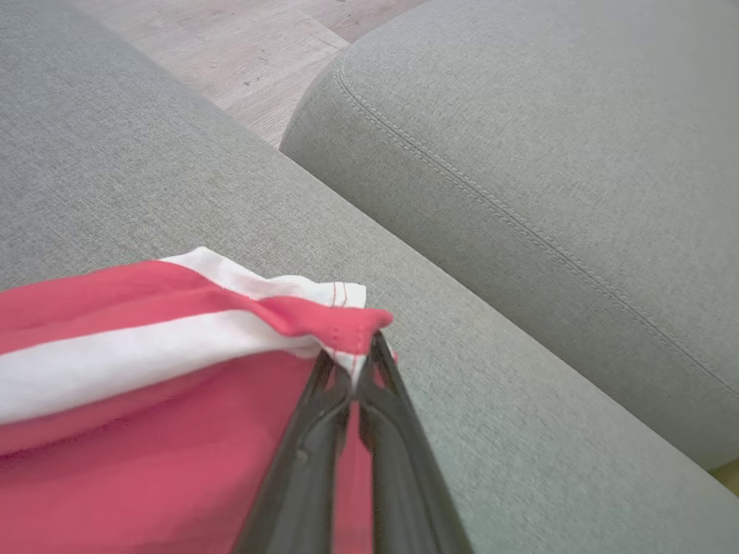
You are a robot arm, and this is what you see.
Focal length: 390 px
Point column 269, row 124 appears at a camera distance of 33.5 inches.
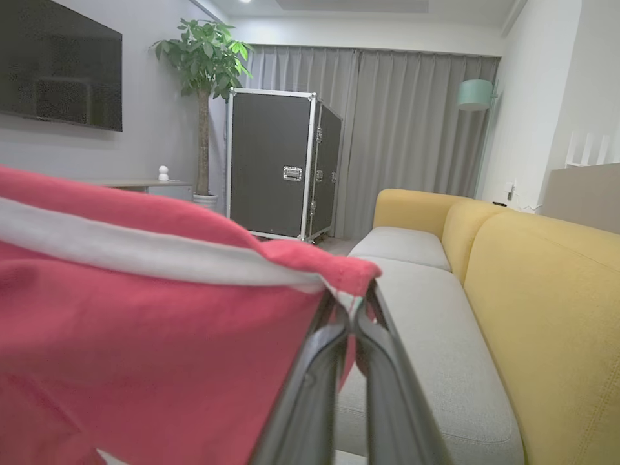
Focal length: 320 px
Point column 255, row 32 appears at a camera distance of 146.0 inches.
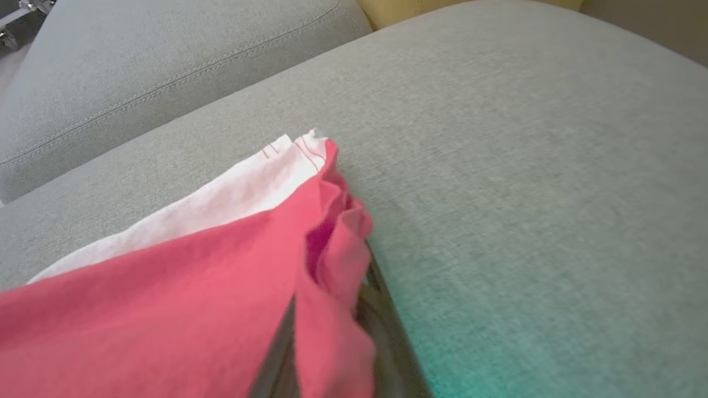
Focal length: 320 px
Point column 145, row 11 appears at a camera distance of 18.0 inches.
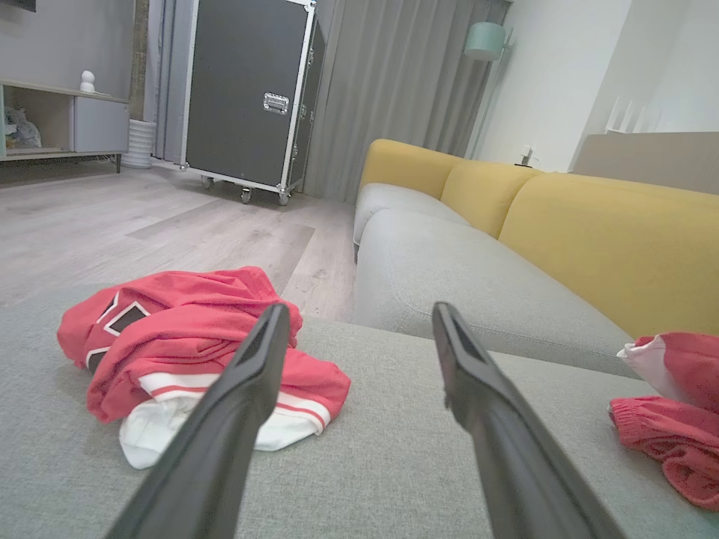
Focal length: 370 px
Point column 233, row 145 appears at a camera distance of 96.3 inches.
